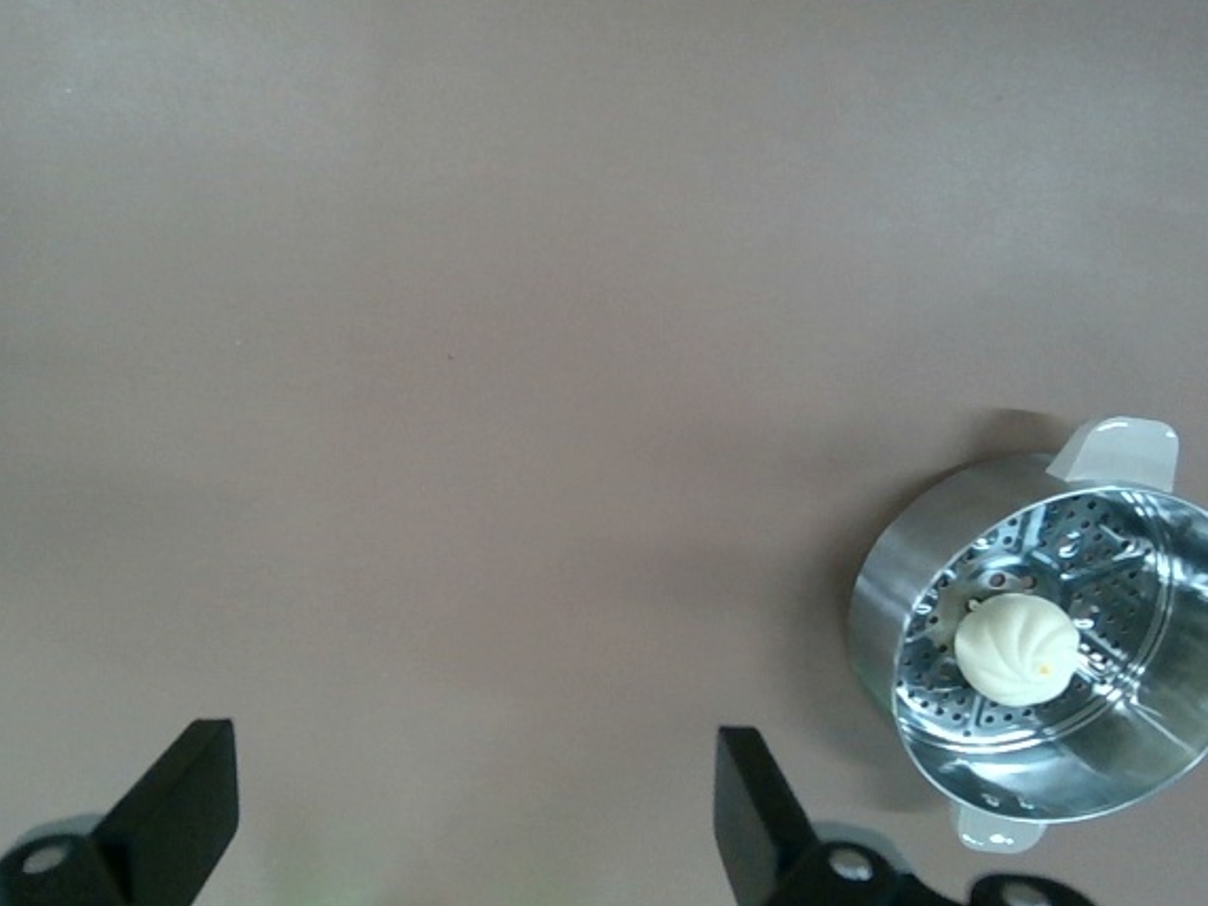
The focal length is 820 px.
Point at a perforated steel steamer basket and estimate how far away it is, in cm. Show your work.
Position in the image: (1084, 529)
Edge pixels: (978, 465), (1123, 805)
Size in the image = √((1123 - 978)² + (805 - 465)²) = 370 px
Physical size ≈ 24.9 cm
Distance from the camera = focal length × physical size / size in the image = 820 × 24.9 / 370 = 55.2 cm
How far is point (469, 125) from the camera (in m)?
0.488
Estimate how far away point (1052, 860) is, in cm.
65.0
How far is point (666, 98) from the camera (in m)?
0.486
